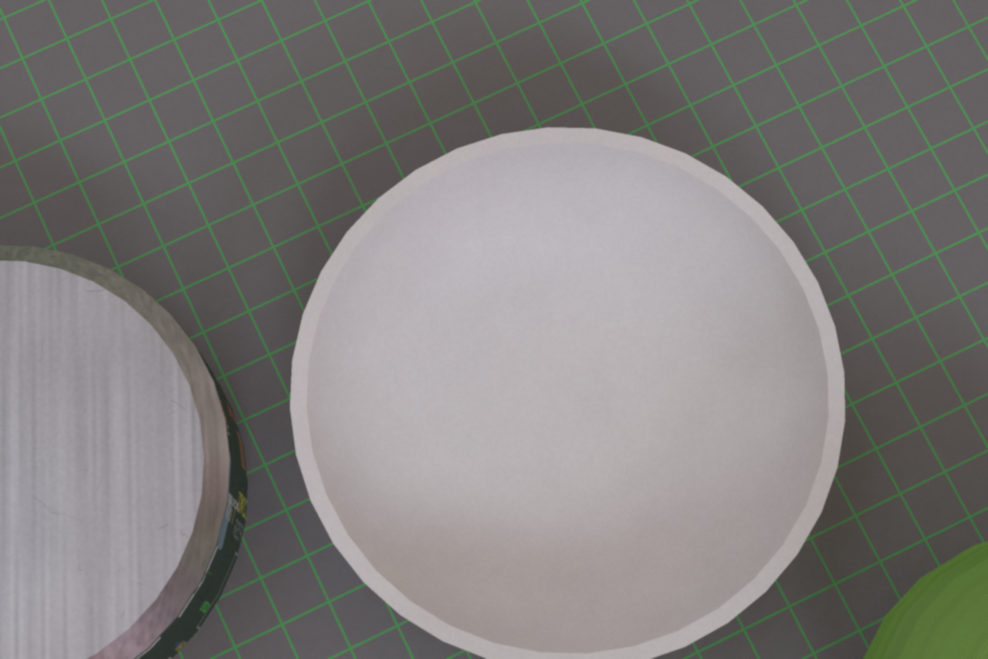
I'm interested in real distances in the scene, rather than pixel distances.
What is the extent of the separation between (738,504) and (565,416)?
37 mm

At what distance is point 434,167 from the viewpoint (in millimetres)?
373

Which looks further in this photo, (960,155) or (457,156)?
(960,155)

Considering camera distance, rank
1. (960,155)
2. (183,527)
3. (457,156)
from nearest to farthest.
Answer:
1. (183,527)
2. (457,156)
3. (960,155)

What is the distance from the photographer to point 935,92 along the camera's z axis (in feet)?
1.331

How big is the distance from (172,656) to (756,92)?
16.1 cm

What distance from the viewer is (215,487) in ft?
1.160

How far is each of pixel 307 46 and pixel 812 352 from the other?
0.122 m

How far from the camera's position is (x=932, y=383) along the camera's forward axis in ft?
1.284

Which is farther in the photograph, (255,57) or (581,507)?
(255,57)

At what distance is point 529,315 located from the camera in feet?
1.281

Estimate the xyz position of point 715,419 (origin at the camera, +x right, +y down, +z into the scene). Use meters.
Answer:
(0.043, 0.017, 0.385)

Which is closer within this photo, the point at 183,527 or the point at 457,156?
the point at 183,527

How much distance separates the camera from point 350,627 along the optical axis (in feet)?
1.248

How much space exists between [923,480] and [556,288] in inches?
3.18

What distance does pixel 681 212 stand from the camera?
382 mm

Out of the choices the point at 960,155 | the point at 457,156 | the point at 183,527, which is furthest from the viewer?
the point at 960,155

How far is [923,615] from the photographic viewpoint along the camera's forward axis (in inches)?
13.11

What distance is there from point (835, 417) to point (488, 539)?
70 mm

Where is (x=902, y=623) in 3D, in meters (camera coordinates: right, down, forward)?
(0.069, 0.050, 0.338)

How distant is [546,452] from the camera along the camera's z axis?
1.260 feet

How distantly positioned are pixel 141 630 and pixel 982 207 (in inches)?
7.29

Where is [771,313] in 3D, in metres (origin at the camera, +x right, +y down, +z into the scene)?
(0.053, -0.003, 0.379)
